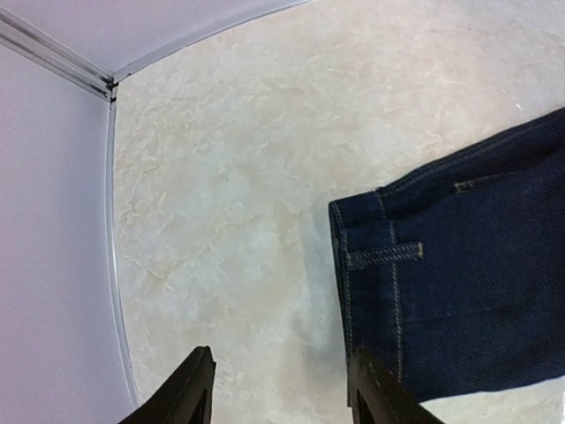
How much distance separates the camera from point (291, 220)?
The depth is 27.7 cm.

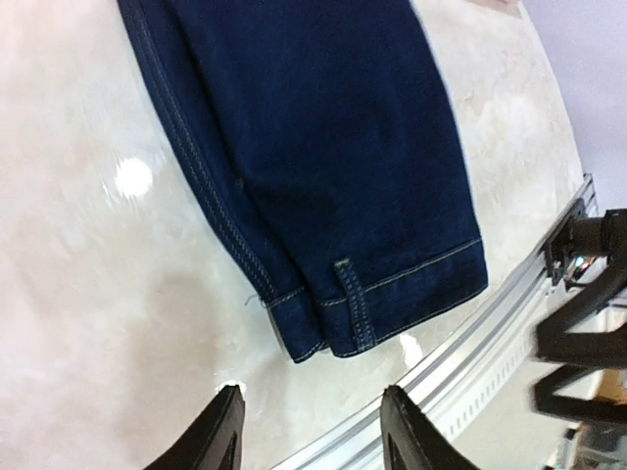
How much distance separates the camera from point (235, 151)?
The depth is 18.2 cm.

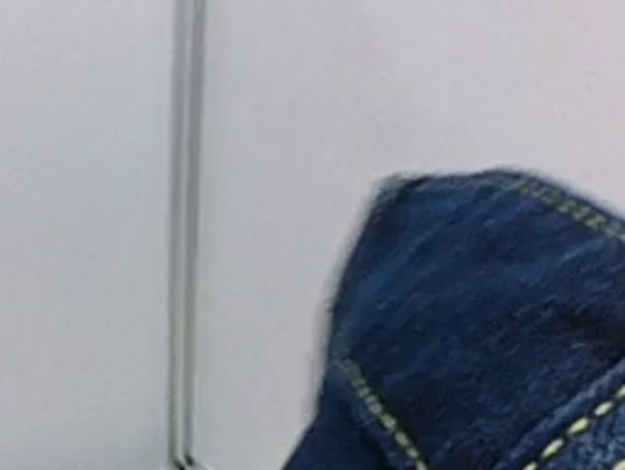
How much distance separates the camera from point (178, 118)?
The depth is 95.4 cm.

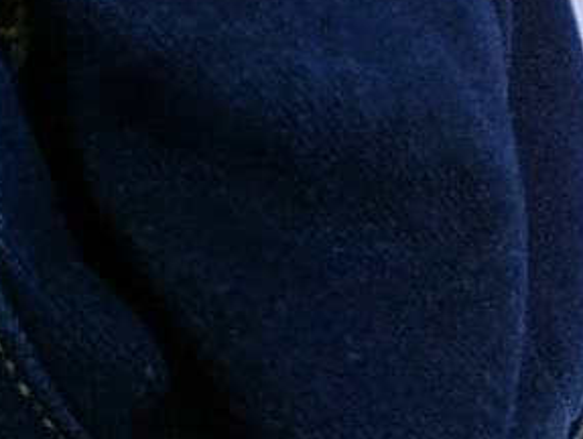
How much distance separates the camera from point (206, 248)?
The depth is 7.5 cm.

